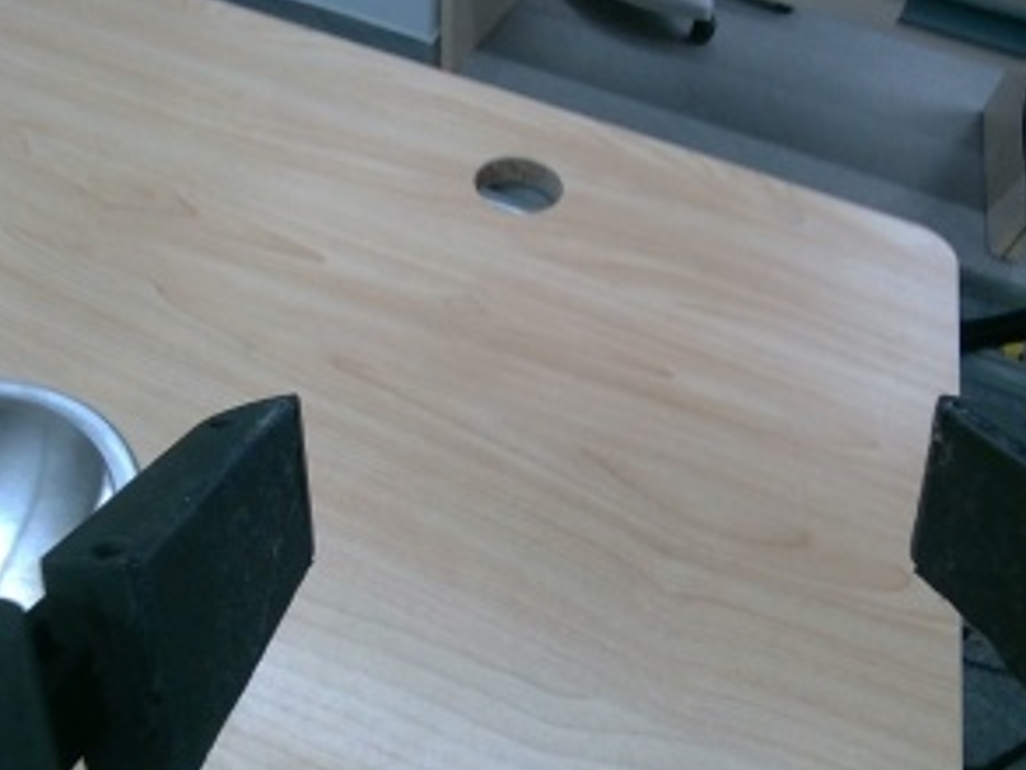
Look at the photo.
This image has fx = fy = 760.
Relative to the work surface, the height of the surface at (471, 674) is 0.0 inches.
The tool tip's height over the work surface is 6.8 inches.
